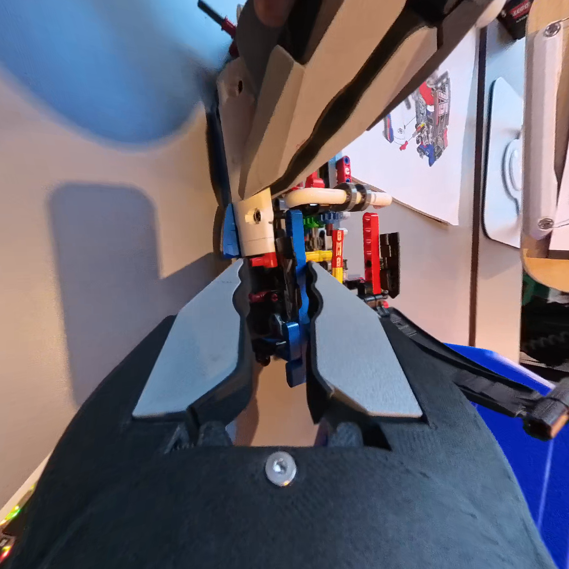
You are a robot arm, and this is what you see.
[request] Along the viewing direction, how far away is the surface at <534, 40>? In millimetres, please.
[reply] Roughly 285 millimetres from the viewpoint.
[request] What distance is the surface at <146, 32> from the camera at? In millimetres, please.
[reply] Maybe 150 millimetres.
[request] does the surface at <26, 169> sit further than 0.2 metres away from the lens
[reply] No.
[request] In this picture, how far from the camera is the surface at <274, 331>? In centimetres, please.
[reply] The surface at <274, 331> sits about 16.1 centimetres away.
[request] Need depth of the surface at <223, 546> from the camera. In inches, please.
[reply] About 1.5 inches from the camera.
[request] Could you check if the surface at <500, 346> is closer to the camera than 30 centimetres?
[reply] No.
